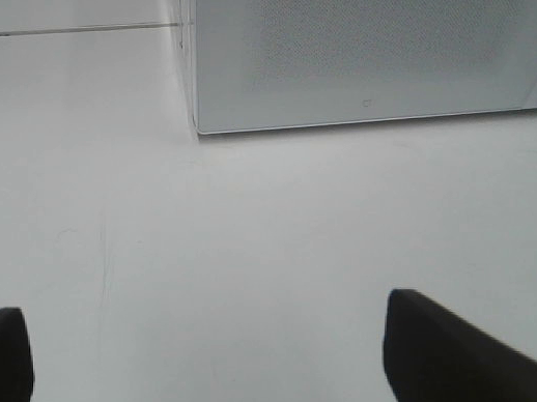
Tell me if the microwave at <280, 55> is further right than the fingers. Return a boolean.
true
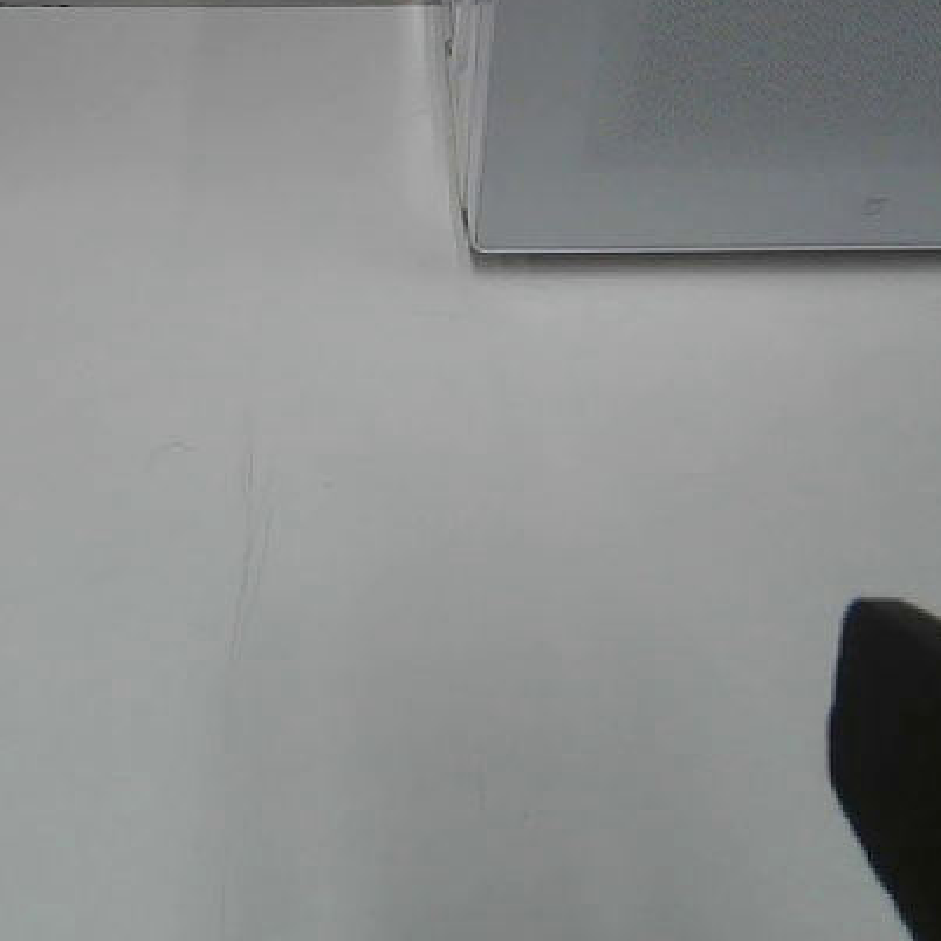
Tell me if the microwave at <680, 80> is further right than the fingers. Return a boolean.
true
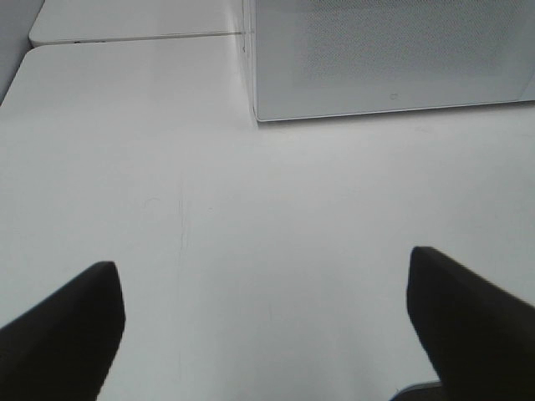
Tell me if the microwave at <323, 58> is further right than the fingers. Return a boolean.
true
